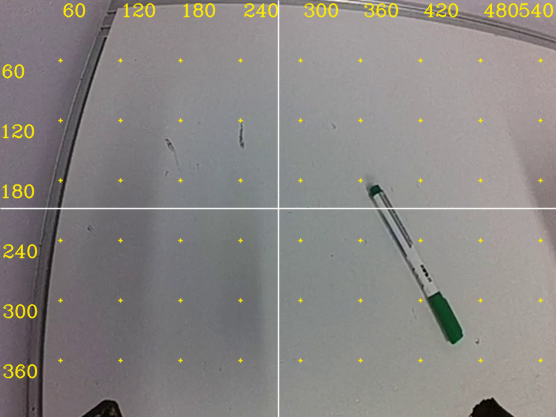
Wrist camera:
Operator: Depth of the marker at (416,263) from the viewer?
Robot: It's 303 mm away.
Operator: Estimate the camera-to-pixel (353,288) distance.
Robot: It's 295 mm away.
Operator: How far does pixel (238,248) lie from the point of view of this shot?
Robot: The depth is 303 mm.
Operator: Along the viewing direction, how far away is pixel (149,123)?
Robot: Around 346 mm.
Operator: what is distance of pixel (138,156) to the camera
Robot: It's 331 mm away.
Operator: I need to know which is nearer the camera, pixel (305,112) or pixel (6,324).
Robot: Pixel (6,324), it seems.
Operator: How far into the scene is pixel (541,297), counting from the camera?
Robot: 298 mm.
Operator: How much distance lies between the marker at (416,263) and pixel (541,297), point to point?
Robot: Just about 129 mm.
